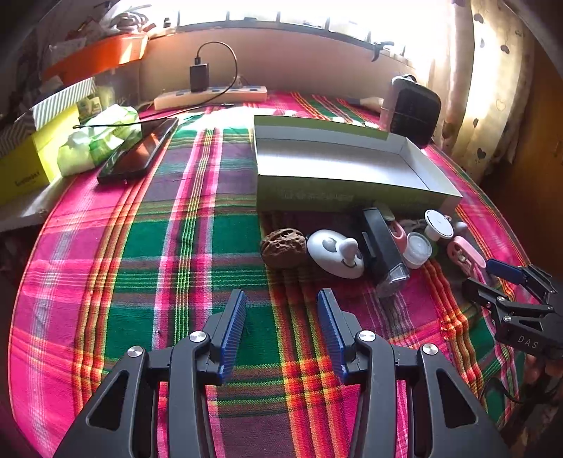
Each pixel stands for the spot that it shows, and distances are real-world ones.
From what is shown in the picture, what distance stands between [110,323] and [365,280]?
7.14 inches

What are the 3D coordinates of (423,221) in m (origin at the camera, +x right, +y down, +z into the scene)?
(0.142, -0.018, 0.183)

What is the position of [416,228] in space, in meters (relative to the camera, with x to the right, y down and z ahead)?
(0.130, -0.011, 0.180)

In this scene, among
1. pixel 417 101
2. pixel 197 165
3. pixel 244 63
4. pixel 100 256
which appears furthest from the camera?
pixel 244 63

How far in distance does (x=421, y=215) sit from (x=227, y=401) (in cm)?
24.4

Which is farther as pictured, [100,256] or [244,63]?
[244,63]

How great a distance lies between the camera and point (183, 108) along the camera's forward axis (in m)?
0.356

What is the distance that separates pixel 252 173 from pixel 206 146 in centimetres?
9.1

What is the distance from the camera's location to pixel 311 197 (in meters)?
0.171

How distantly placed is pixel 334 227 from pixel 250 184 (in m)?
0.088

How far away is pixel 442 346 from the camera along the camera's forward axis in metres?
0.114

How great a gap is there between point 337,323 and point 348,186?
0.381 ft

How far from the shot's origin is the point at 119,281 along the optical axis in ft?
0.402

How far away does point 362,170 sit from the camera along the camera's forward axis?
24.5 centimetres

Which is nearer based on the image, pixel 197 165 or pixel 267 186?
pixel 267 186

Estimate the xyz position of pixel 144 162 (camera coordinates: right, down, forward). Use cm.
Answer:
(-15.7, -8.8, 20.1)

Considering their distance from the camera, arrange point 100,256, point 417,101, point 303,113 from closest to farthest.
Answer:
point 100,256, point 417,101, point 303,113

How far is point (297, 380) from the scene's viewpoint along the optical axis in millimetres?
101

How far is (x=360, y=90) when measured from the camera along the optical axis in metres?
0.531

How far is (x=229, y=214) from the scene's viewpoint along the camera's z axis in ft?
0.570

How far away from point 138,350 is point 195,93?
0.481 m

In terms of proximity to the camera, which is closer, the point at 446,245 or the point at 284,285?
the point at 284,285

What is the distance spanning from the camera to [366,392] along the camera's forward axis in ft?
0.163
